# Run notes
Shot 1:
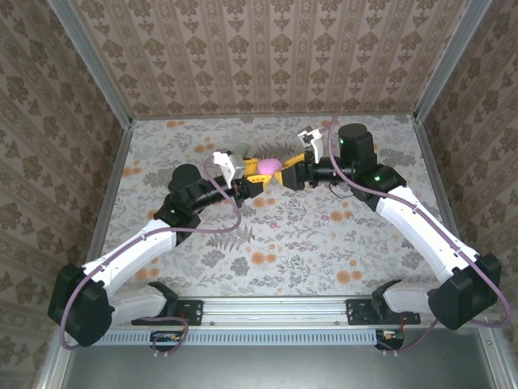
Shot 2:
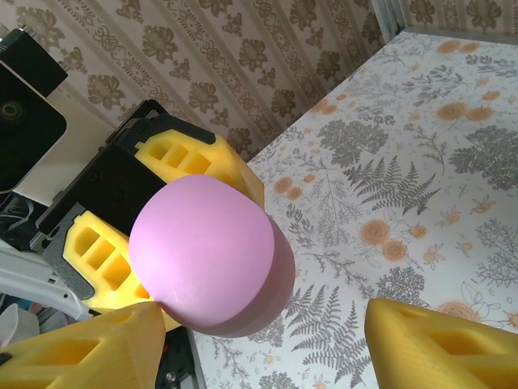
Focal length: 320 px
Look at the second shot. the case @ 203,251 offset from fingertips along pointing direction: 0.7 cm
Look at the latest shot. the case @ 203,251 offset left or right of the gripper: Left 1.8 cm
